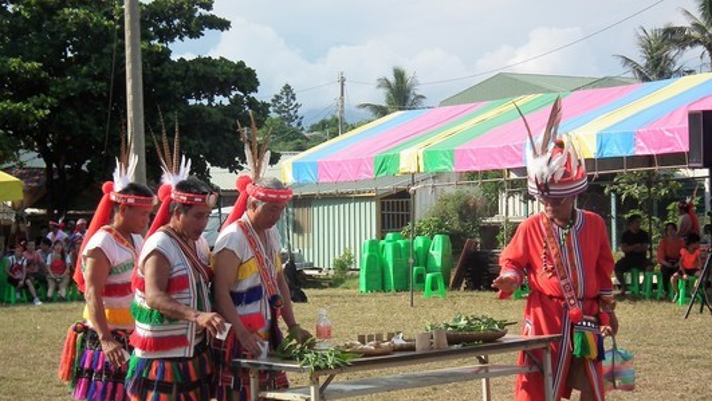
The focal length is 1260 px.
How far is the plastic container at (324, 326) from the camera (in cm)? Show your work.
Edges: (323, 308), (323, 340)
Actual size ~ 18.2 cm
Size in the image = 340 - 308 = 32 px
Depth = focal length * actual size / size in the image = 1260 * 18.2 / 32 = 716.6 cm
